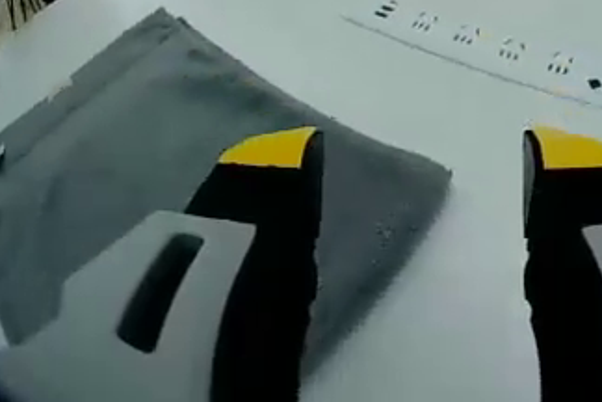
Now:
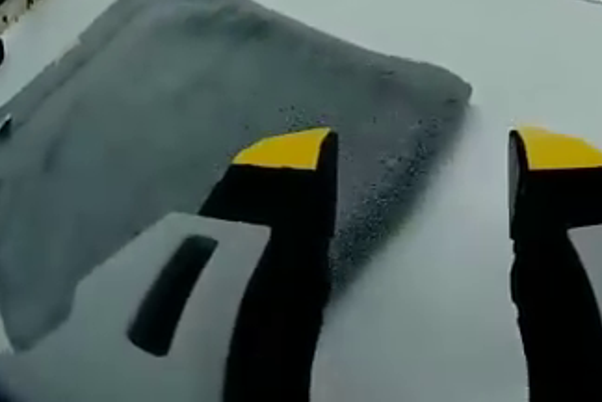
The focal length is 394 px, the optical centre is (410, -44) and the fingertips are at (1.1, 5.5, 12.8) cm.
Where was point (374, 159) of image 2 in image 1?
[371, 229]
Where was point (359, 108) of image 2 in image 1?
[355, 187]
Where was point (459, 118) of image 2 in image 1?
[441, 203]
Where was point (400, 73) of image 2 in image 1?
[391, 158]
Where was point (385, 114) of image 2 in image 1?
[378, 193]
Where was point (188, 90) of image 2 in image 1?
[189, 155]
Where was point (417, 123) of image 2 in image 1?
[405, 205]
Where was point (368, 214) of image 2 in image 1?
[362, 279]
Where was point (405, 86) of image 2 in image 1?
[396, 170]
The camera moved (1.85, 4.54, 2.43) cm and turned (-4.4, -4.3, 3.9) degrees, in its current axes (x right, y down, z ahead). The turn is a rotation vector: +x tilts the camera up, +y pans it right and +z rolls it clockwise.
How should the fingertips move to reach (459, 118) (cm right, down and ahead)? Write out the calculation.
In image 1: (441, 203)
Lens distortion: too large to triangulate
Estimated depth ~ 18.4 cm
Right of the camera ~ 2.4 cm
Down from the camera ~ 8.1 cm
Offset = (right, down, depth) - fingertips = (2.4, 8.1, 18.4) - (1.1, 5.5, 12.8) = (1.3, 2.6, 5.6) cm
Would closing now pinch that exact spot? no
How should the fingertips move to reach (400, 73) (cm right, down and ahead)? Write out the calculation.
In image 1: (391, 158)
Lens distortion: too large to triangulate
Estimated depth ~ 20.9 cm
Right of the camera ~ -0.6 cm
Down from the camera ~ 6.4 cm
Offset = (right, down, depth) - fingertips = (-0.6, 6.4, 20.9) - (1.1, 5.5, 12.8) = (-1.7, 0.9, 8.1) cm
Would closing now pinch that exact spot? no
